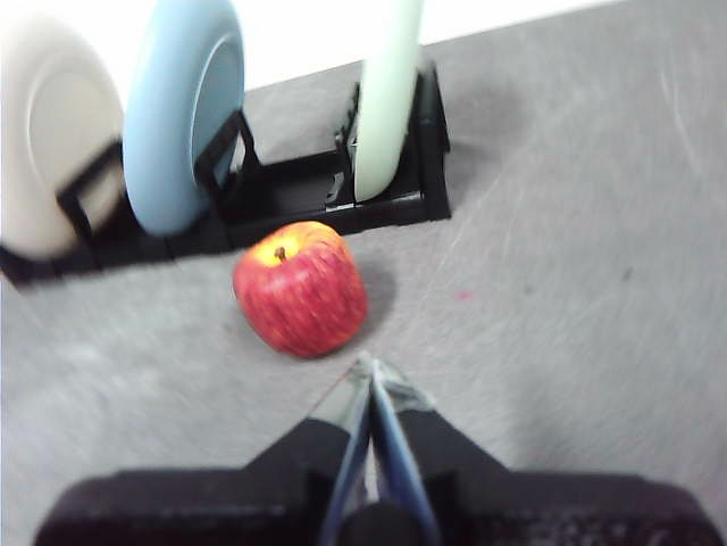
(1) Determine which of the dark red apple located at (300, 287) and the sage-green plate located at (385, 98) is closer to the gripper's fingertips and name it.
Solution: The dark red apple.
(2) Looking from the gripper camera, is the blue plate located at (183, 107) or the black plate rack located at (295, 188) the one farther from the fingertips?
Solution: The black plate rack.
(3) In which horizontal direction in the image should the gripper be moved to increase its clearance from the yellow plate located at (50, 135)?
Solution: Right.
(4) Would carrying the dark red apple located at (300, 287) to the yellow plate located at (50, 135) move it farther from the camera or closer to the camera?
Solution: Farther.
